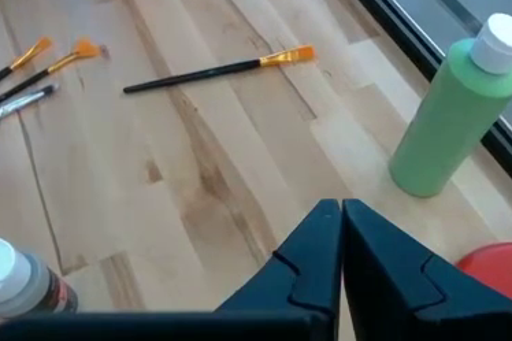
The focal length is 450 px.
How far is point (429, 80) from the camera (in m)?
0.450
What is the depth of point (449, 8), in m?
1.870
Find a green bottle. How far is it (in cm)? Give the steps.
Pixel: (478, 80)
Edges: (432, 83), (489, 126)
Apparent size = sqrt((489 - 432)^2 + (126 - 83)^2) = 71 px
Real size: about 4.6 cm
Depth = focal length * real size / apparent size = 450 * 4.6 / 71 = 29.2 cm
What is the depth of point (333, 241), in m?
0.082
